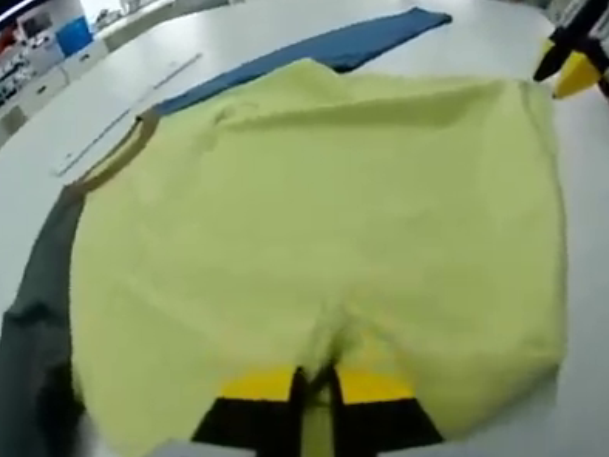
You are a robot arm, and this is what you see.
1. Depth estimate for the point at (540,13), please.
431 mm
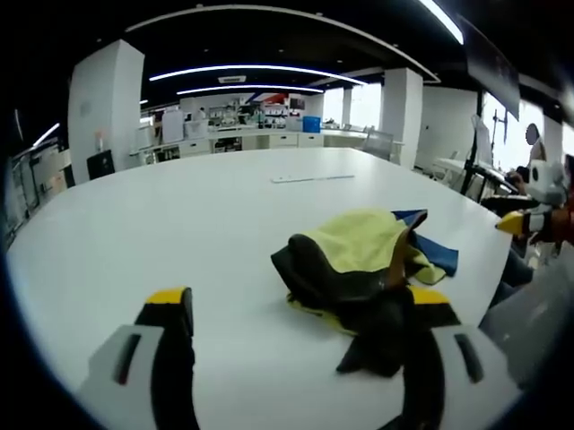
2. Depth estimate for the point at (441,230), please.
341 mm
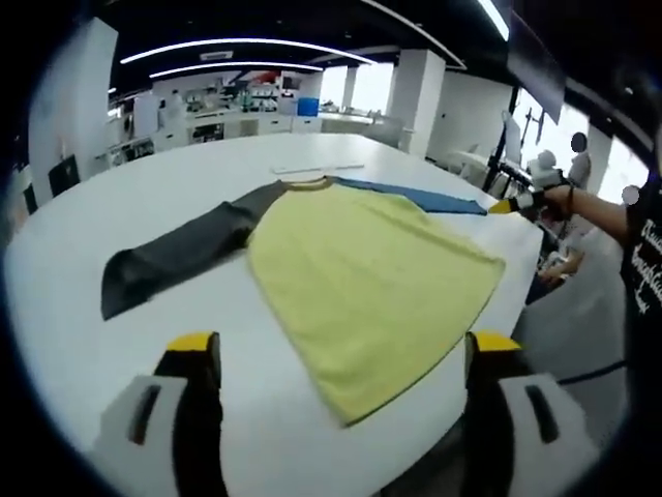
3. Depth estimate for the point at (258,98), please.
4672 mm
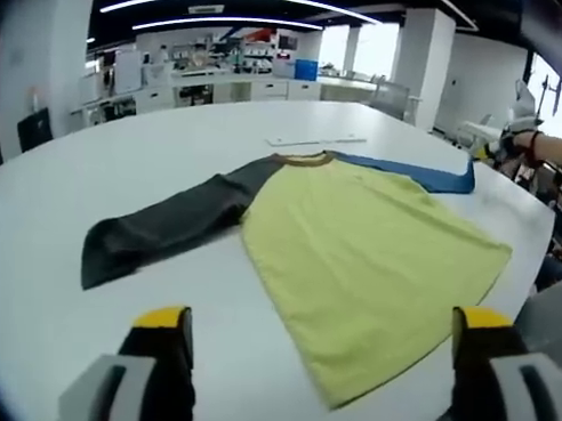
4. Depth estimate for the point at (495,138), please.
1464 mm
